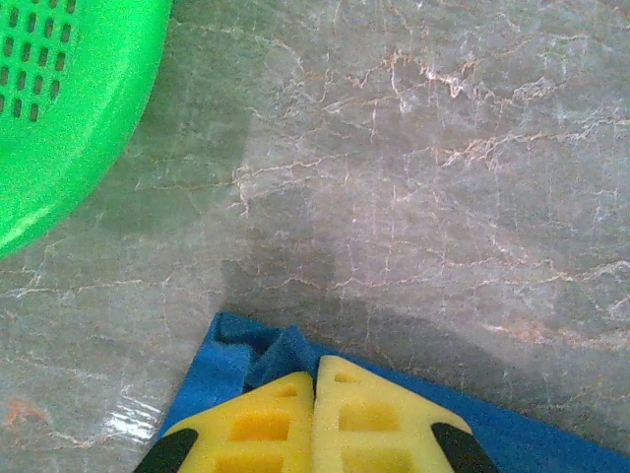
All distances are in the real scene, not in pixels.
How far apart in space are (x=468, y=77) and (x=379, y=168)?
0.059 meters

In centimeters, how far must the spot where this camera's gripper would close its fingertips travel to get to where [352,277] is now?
9.0

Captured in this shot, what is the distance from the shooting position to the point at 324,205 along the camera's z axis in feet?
0.581

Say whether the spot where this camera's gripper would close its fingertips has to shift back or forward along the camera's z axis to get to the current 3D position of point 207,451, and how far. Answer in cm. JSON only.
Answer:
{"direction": "back", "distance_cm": 3.5}

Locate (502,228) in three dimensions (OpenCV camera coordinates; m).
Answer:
(0.092, -0.004, 0.185)

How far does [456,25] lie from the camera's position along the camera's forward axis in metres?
0.177

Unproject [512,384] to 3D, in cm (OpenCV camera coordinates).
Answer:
(10.0, 7.3, 19.1)

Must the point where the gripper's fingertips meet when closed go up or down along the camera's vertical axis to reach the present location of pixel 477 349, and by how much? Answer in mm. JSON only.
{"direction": "down", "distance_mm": 20}

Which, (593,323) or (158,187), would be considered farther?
(593,323)

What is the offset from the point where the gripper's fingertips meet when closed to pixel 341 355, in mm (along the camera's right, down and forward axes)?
(13, 20, 87)

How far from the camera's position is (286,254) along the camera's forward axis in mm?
177

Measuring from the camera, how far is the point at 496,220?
0.184 metres

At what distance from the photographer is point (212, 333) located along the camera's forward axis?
0.560 feet

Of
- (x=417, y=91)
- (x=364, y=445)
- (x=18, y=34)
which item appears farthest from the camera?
(x=417, y=91)

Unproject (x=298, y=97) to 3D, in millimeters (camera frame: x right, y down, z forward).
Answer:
(-5, -63, 173)

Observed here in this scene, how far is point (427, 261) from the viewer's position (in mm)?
183

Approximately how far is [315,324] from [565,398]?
0.133 m

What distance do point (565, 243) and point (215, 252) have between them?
169 mm

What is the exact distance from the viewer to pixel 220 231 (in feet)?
0.572

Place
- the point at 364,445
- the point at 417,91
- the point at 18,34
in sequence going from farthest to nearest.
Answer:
the point at 417,91 → the point at 18,34 → the point at 364,445

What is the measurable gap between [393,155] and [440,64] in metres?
0.047

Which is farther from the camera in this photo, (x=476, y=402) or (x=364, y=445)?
(x=476, y=402)

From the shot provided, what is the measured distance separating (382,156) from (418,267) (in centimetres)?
5.5

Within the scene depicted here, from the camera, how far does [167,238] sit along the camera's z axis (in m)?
0.173

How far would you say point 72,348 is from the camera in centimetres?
17.3

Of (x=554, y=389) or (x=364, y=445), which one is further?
(x=554, y=389)
